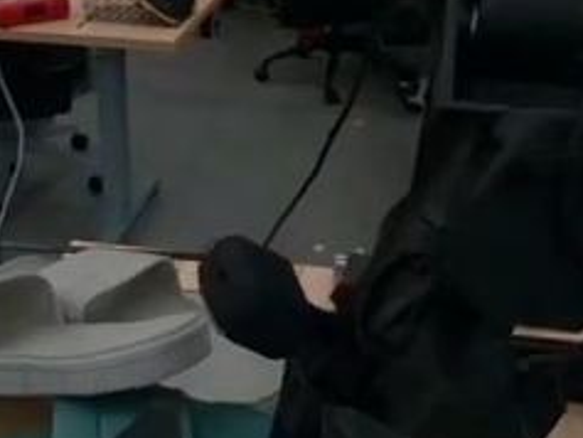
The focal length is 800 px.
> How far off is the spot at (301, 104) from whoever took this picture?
Around 3671 millimetres.
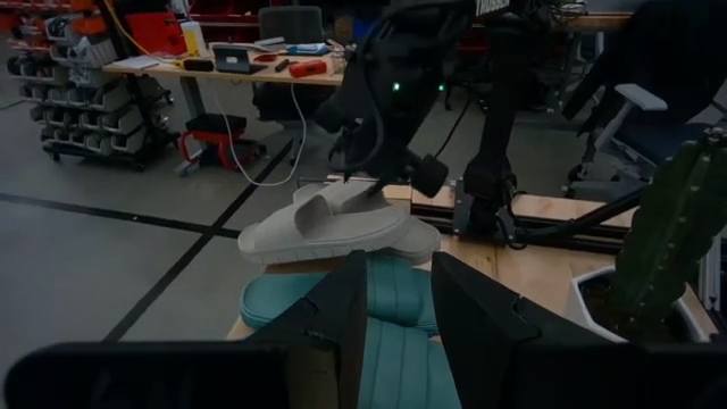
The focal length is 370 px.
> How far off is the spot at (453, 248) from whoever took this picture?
Around 759 millimetres.
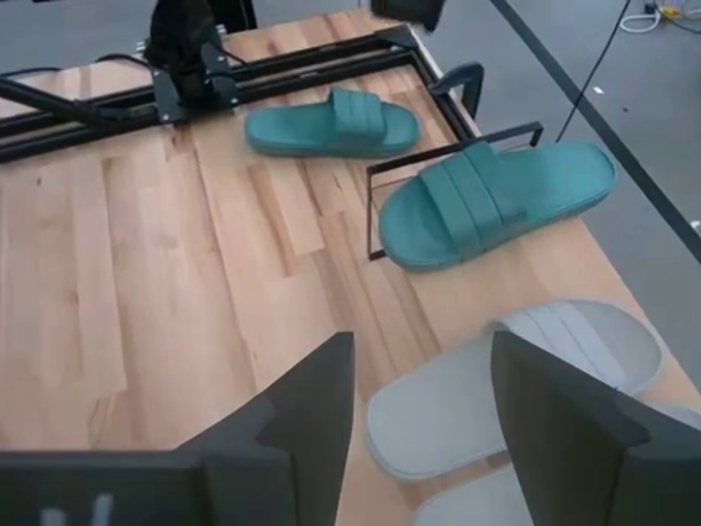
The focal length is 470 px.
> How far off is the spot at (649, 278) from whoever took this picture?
Around 1482 millimetres.
